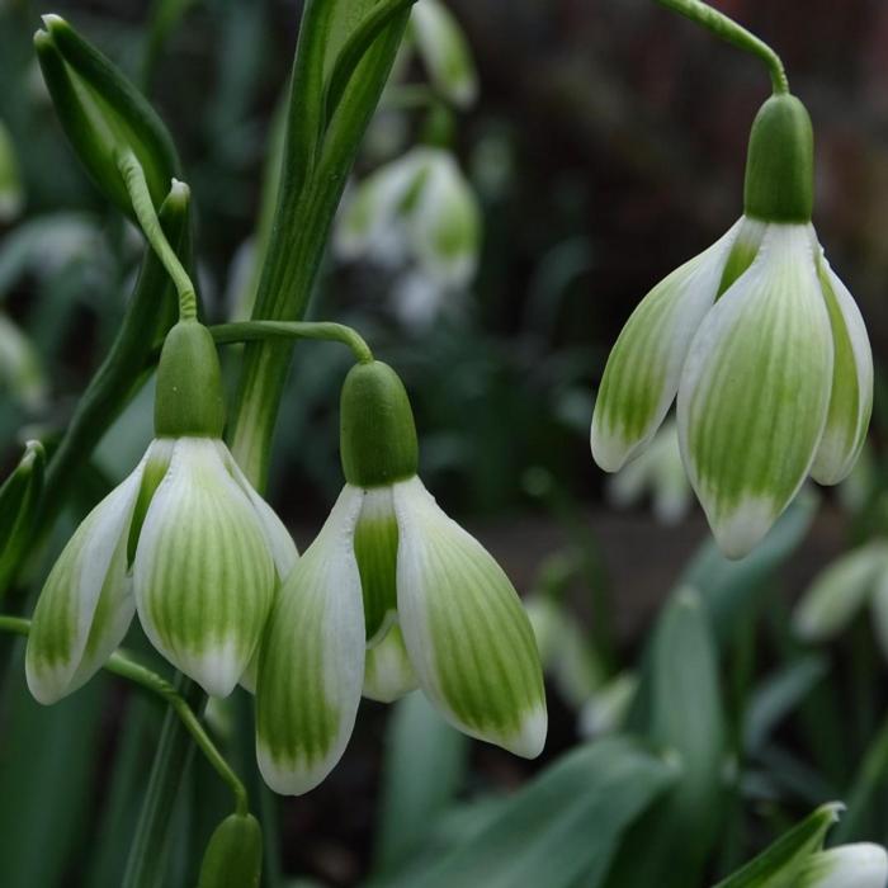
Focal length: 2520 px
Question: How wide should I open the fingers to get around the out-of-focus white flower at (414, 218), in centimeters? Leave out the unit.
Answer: 2.2

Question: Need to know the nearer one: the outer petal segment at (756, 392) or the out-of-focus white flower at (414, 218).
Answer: outer petal segment

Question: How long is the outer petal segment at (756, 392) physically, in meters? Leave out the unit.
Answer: 0.023

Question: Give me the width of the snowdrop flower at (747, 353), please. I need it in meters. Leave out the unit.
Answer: 0.018

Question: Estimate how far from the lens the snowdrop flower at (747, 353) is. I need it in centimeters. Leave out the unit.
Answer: 17.5

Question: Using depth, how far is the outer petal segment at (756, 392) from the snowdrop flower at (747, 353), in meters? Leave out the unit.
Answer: 0.003

